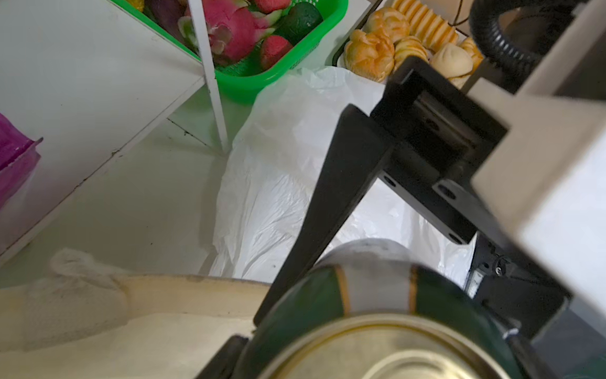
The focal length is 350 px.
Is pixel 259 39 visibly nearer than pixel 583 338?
No

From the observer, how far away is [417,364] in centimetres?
6.4

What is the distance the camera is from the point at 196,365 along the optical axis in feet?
0.697

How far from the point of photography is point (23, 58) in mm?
354

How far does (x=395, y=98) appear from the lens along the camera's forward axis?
0.122 meters

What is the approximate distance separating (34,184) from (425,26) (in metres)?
0.573

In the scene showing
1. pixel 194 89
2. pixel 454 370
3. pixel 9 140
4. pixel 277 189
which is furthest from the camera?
pixel 277 189

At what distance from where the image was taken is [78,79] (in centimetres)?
35.1

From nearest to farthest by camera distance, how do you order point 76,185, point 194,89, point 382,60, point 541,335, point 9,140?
point 541,335
point 9,140
point 76,185
point 194,89
point 382,60

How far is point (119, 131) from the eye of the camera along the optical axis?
337 mm

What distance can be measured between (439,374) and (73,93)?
37.4 cm

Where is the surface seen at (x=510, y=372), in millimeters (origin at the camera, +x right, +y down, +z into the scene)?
(41, 33, 65)

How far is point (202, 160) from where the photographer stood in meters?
0.511

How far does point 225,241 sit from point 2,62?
0.255m

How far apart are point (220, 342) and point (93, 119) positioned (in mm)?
227

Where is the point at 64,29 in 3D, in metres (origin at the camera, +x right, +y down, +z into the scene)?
(-0.215, -0.141, 0.369)

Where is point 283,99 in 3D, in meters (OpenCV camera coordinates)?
(-0.026, -0.131, 0.553)

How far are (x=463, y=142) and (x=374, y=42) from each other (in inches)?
18.98

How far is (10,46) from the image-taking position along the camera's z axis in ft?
1.173

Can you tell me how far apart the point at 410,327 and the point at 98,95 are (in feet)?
1.173

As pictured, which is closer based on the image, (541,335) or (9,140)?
(541,335)

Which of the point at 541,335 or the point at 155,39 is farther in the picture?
the point at 155,39

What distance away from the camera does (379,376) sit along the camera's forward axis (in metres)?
0.065
